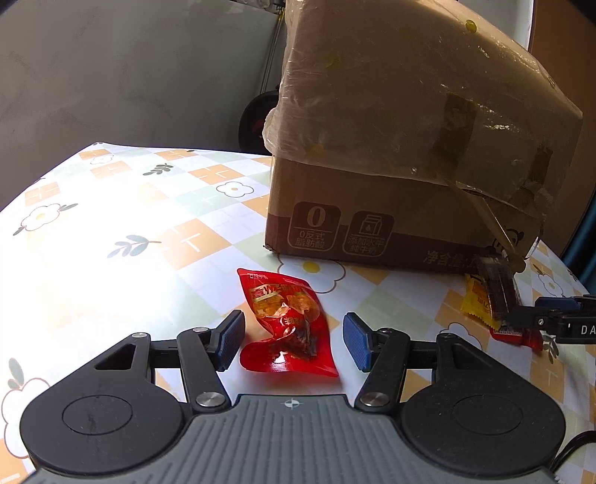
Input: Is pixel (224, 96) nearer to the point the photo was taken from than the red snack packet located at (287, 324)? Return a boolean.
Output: false
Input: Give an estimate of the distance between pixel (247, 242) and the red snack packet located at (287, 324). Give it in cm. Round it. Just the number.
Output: 10
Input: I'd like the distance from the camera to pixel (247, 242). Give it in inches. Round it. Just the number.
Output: 9
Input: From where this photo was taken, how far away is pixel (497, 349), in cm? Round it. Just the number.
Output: 18
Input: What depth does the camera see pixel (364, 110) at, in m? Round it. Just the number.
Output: 0.15
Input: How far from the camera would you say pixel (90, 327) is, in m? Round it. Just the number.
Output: 0.14
